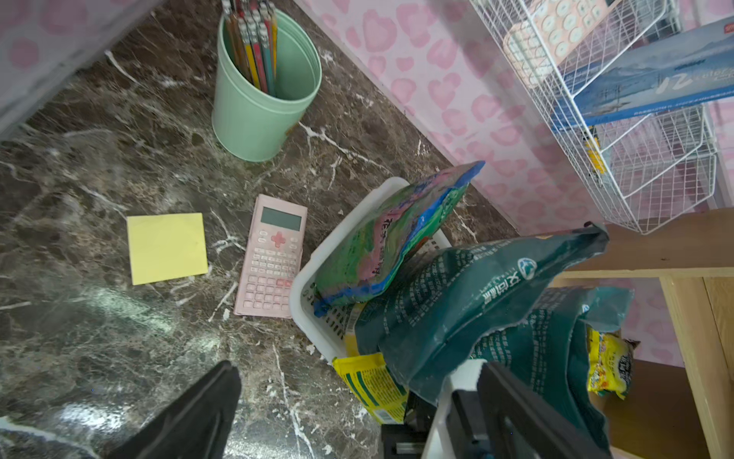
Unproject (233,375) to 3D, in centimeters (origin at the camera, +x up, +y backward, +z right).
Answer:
(-4.8, -9.0, -4.4)

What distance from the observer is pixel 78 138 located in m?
0.296

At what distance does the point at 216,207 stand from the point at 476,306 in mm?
343

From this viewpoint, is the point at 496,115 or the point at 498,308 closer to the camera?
the point at 498,308

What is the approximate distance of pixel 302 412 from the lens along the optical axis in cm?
37.7

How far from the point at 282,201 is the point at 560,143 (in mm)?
458

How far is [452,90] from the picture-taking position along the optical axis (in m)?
0.542

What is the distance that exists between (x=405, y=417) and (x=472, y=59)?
0.552 metres

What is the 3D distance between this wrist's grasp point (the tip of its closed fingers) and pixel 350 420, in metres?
0.399

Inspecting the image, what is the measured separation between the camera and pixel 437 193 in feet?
0.827

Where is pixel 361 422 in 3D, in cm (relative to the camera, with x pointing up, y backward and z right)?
(-29.9, -42.4, 0.6)

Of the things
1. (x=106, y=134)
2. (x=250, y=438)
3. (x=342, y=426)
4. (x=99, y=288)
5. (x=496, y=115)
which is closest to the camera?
(x=99, y=288)

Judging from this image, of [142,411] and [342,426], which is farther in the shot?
[342,426]

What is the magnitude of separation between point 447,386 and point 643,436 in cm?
62.2

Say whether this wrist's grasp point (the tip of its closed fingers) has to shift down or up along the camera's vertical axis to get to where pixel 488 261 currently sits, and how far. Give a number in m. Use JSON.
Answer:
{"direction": "up", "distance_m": 0.027}

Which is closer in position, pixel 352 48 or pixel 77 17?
pixel 77 17

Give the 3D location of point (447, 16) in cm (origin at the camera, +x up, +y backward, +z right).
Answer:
(34.4, -44.3, 15.3)

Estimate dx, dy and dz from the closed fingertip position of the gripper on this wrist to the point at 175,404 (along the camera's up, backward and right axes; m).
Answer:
(0.005, 0.024, -0.051)

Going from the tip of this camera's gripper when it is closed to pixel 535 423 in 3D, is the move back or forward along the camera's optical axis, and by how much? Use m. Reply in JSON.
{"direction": "back", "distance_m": 0.026}

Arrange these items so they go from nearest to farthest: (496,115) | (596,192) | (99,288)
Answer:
(99,288), (596,192), (496,115)

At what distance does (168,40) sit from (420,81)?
1.455 feet

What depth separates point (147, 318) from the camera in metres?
0.303

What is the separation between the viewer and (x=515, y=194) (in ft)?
2.344

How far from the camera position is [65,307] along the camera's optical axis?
0.270m

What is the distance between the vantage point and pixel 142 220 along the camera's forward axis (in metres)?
0.308

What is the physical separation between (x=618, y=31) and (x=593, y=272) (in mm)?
329

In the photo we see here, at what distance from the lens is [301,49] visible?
310 millimetres
